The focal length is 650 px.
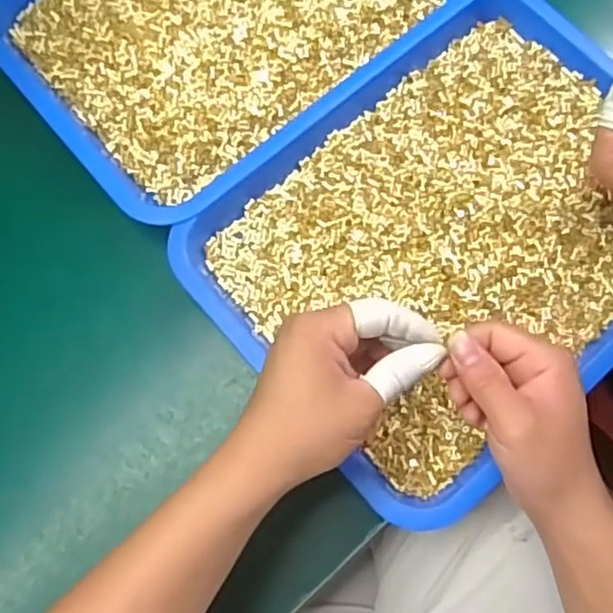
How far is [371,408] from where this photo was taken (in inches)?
14.29

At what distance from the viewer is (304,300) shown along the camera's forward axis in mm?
505

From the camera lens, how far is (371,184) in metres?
0.524

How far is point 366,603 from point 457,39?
489 millimetres

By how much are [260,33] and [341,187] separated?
0.157 metres

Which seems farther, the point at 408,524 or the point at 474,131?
the point at 474,131

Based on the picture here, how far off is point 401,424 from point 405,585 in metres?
0.147

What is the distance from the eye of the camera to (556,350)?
1.244ft

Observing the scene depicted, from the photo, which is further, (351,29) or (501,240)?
(351,29)

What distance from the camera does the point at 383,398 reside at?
370mm

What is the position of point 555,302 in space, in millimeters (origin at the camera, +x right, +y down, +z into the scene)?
(193, -3, 490)

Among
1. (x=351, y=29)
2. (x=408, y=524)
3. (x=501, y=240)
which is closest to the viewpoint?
(x=408, y=524)

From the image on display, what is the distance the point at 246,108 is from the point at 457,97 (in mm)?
177

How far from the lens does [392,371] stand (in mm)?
373

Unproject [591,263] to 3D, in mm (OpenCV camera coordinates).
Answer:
(224, -34, 492)

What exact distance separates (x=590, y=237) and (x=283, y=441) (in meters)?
0.304

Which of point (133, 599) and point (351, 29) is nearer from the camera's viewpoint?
point (133, 599)

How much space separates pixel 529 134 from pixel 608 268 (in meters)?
0.130

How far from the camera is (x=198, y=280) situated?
0.504 m

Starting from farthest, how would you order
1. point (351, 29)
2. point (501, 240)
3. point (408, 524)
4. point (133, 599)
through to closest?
point (351, 29), point (501, 240), point (408, 524), point (133, 599)

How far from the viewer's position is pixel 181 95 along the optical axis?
1.776 feet

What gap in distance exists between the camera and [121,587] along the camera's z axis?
0.346 metres

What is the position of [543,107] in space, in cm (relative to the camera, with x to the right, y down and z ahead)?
(20.1, -16.9, 52.7)
